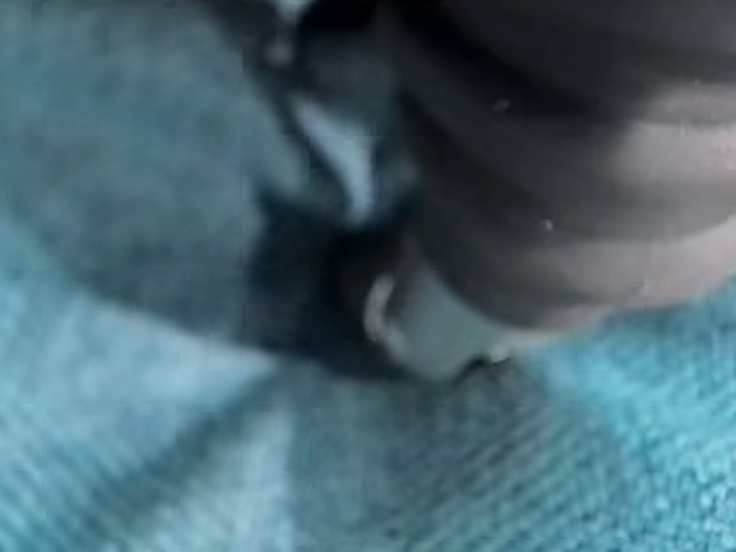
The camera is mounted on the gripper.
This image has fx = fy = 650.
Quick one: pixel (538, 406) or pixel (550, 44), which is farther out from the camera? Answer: Probably pixel (538, 406).
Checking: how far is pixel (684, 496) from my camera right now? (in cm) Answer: 8.5 centimetres, roughly.
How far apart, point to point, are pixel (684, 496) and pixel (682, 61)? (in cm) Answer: It comes to 5.6 centimetres.
